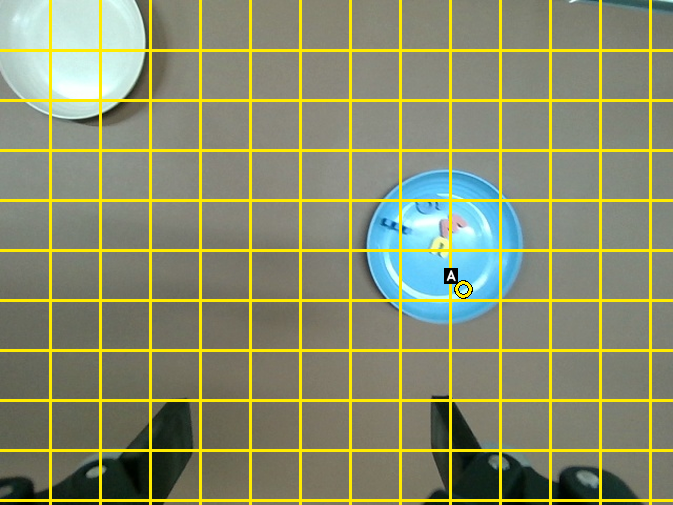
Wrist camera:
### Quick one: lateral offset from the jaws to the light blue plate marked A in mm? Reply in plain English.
About 180 mm to the right, I think.

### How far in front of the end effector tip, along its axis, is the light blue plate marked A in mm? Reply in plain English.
375 mm or so.

